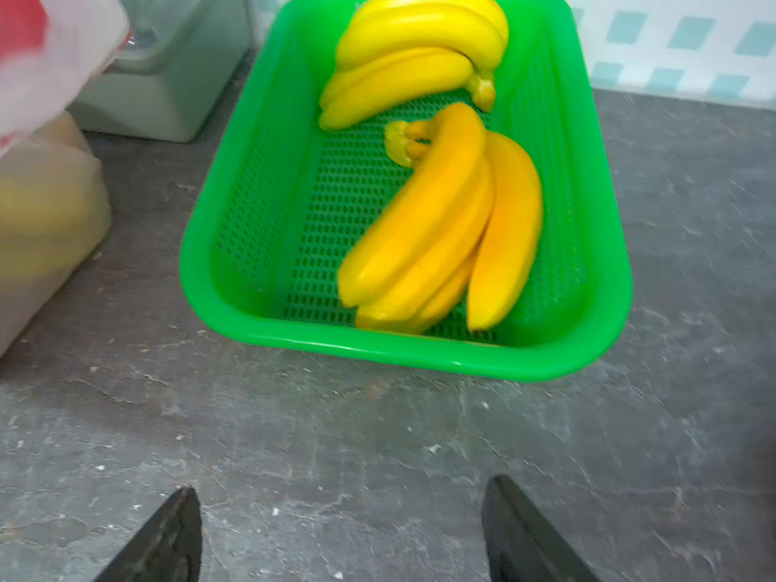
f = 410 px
<question>I need the approach-axis distance from the fingertips to the bananas located at 447,228.
A) 4 in
B) 6 in
C) 8 in</question>
<answer>C</answer>
<question>lateral offset of the bananas located at 447,228 from the gripper fingers?
A) left 3 in
B) right 3 in</question>
<answer>B</answer>
<question>In 3D, how far are the fingertips from the green basket located at 395,356?
A) 5 in
B) 4 in
C) 2 in</question>
<answer>A</answer>
